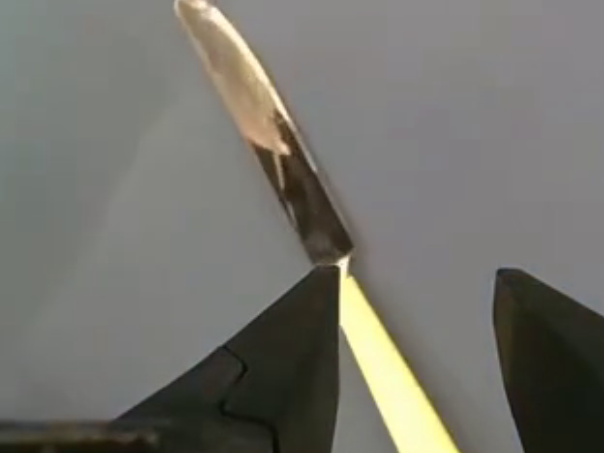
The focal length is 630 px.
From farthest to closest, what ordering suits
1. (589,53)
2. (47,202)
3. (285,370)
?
(47,202)
(589,53)
(285,370)

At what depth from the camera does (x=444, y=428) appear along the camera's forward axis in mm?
233

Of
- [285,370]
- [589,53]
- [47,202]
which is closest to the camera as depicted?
[285,370]

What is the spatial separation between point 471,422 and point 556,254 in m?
0.071

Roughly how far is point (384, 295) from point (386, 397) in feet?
0.123

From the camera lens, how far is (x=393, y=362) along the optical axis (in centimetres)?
22.8

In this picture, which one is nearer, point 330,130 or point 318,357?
point 318,357

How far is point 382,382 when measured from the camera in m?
0.230

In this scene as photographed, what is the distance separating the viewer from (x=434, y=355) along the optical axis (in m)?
0.230

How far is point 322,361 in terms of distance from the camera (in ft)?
0.274

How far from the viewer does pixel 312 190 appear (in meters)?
0.219

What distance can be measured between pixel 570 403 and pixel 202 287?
17.3cm

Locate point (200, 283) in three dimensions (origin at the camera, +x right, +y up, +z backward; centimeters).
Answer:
(-3.6, -2.0, -23.4)

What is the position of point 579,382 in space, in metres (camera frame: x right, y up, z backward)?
(0.032, -0.018, -0.072)

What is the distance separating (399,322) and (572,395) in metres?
0.155

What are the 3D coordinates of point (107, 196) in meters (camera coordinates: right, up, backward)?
(-0.069, 0.011, -0.230)

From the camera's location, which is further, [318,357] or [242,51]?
[242,51]

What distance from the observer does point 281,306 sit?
8.9cm

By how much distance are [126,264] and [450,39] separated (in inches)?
5.49

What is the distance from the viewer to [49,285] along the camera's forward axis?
24.2 centimetres

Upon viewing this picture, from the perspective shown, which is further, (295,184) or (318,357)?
(295,184)

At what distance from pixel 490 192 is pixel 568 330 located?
0.460ft

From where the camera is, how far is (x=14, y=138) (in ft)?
0.753
